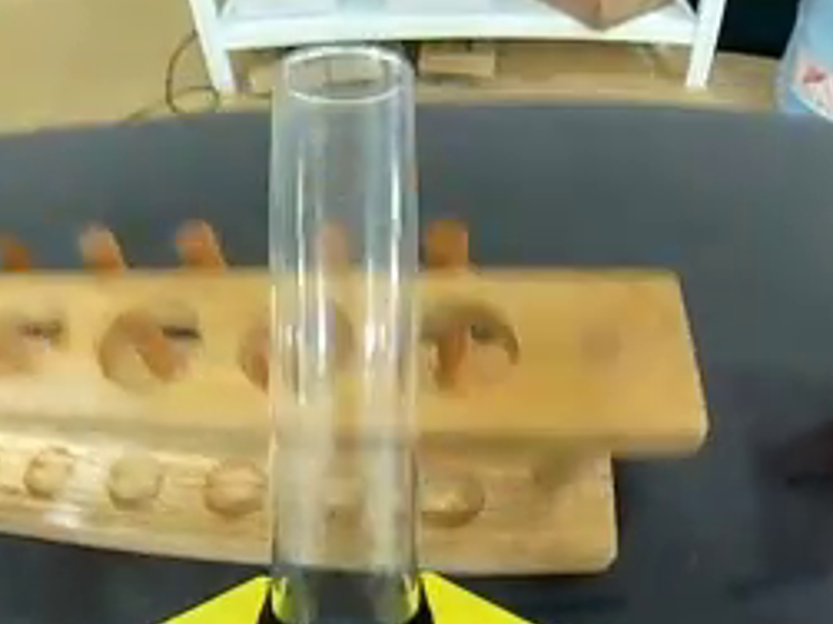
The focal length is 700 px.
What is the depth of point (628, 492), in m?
0.19
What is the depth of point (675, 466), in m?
0.20
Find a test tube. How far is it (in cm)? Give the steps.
Location: (343, 101)
Edge pixels: (277, 575), (413, 575)
Size in the image = 413 - 277 = 136 px
Real size ~ 2.0 cm
Distance from the camera = focal length * real size / size in the image = 700 * 2.0 / 136 = 10.3 cm
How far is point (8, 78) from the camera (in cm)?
182.7
